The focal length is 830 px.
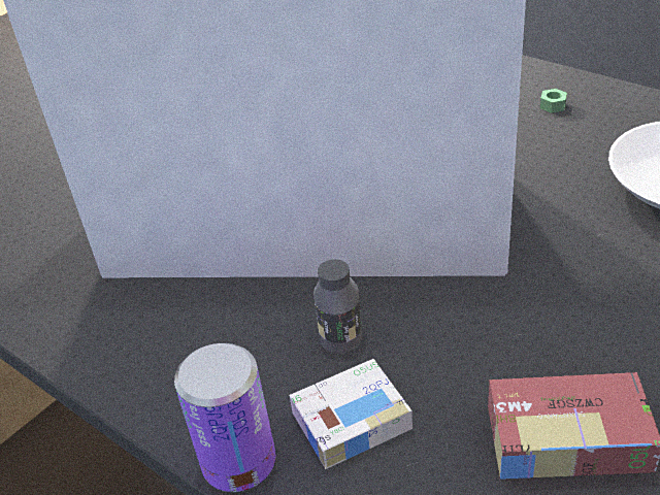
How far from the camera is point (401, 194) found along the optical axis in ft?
2.724

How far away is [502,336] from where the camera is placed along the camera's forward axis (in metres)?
0.821

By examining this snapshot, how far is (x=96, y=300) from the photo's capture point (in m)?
0.915

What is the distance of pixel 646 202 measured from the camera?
0.926 m

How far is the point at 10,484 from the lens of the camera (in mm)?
1832

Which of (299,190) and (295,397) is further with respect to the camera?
(299,190)

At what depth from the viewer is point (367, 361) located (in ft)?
2.545

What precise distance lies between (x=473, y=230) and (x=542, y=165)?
0.765 feet

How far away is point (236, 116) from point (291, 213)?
0.125 metres

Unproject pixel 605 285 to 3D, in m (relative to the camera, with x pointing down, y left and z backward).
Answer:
(0.039, -0.287, -0.864)

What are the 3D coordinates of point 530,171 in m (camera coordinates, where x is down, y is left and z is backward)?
(-0.094, -0.248, -1.027)

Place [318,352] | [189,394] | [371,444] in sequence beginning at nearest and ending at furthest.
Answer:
[189,394] < [371,444] < [318,352]

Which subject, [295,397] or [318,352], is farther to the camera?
[318,352]

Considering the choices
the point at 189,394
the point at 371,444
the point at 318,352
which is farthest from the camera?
the point at 318,352

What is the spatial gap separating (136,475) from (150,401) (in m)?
1.110

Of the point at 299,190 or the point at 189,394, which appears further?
the point at 299,190

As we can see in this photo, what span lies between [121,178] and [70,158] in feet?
0.175

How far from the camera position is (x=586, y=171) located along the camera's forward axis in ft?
3.336

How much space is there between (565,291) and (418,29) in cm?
32.3

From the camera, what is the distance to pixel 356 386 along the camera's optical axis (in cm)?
75.4

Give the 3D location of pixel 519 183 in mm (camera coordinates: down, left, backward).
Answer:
(-78, -230, -1011)

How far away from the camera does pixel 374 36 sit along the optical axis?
723 millimetres

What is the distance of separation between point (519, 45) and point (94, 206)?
461 millimetres
